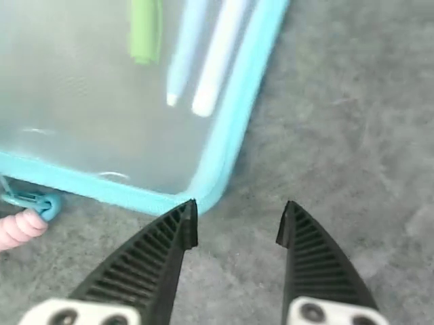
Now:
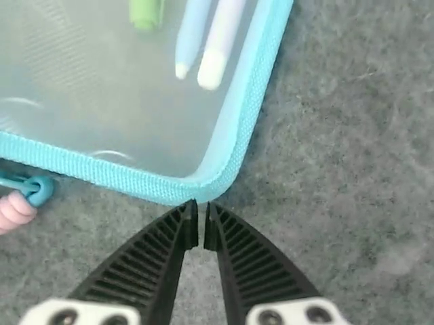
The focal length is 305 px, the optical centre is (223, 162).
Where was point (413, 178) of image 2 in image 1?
[382, 191]
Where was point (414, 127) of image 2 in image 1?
[384, 145]
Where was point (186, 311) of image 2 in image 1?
[179, 312]
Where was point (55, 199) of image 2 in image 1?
[63, 214]
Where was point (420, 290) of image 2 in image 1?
[390, 291]
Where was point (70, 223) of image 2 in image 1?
[76, 234]
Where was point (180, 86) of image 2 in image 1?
[173, 113]
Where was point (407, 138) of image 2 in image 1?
[377, 155]
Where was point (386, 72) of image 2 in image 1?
[358, 98]
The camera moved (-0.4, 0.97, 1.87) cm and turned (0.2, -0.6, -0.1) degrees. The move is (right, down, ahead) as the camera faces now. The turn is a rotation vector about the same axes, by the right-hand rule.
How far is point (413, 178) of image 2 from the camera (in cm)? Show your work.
Same point in image 1: (382, 191)
Lens distortion: small
Without the rotation = (382, 191) rotated by (-0.2, 0.6, 0.1) degrees = (386, 193)
Shift in x = 386 - 413 = -27 px
Pixels from centre = 386 - 223 = 163 px
Depth = (focal length * move right - pixels from centre * move ahead) / shift = (305 * (-0.4) - 163 * 1.87) / (-27) = (-122 - 304.81) / (-27) = -426.81 / (-27) = 15.8 cm
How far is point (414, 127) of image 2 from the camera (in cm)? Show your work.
Same point in image 1: (384, 145)
Lens distortion: small
Without the rotation = (384, 145) rotated by (-0.2, 0.6, 0.1) degrees = (388, 146)
Shift in x = 388 - 414 = -26 px
Pixels from centre = 388 - 223 = 165 px
Depth = (focal length * move right - pixels from centre * move ahead) / shift = (305 * (-0.4) - 165 * 1.87) / (-26) = (-122 - 308.55) / (-26) = -430.55 / (-26) = 16.6 cm
